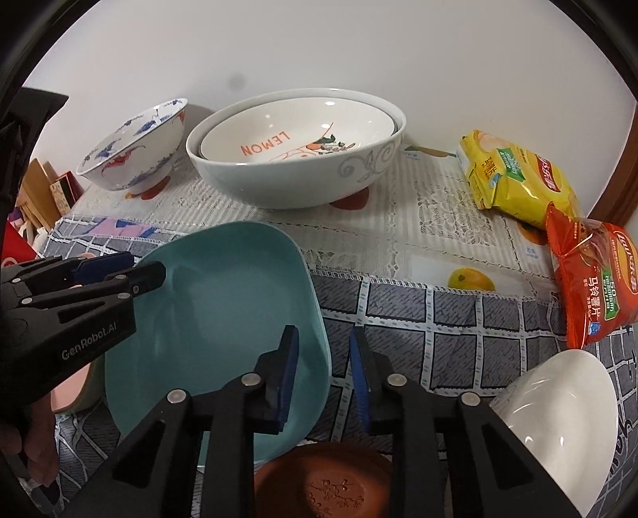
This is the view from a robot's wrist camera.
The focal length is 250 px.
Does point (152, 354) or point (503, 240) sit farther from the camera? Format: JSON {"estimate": "point (503, 240)"}
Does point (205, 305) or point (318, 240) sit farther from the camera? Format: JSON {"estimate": "point (318, 240)"}
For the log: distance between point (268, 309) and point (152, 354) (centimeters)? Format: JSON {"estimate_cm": 8.8}
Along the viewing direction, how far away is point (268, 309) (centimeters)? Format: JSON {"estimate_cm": 14.3}
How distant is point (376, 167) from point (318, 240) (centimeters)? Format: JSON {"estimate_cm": 6.7}
